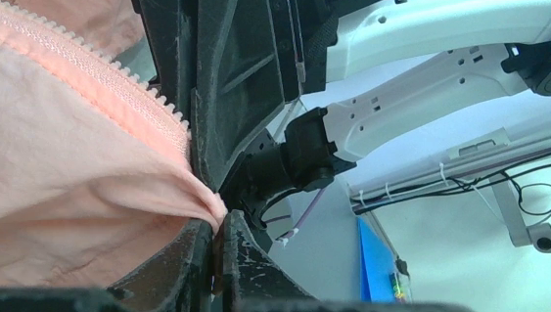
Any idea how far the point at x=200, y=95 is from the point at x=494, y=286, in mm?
~1287 millimeters
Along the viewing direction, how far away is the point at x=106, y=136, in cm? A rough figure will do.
~12 centimeters
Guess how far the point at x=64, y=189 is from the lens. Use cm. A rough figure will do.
~13 centimeters
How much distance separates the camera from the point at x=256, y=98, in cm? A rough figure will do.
~18 centimeters
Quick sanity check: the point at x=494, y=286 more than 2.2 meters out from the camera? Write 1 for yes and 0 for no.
0
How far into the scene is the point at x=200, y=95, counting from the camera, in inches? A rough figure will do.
~5 inches
